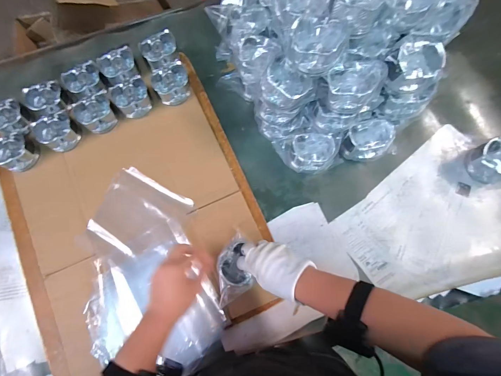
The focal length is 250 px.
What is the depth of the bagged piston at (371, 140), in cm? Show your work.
Edge pixels: (343, 139), (394, 139)
True size ≈ 10.6 cm
Size in the image = 394 − 343 = 51 px
Depth = focal length × true size / size in the image = 250 × 10.6 / 51 = 52.0 cm
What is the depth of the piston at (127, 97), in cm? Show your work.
Edge pixels: (125, 81), (140, 117)
True size ≈ 8.9 cm
Size in the image = √((140 − 125)² + (117 − 81)²) = 39 px
Depth = focal length × true size / size in the image = 250 × 8.9 / 39 = 57.1 cm
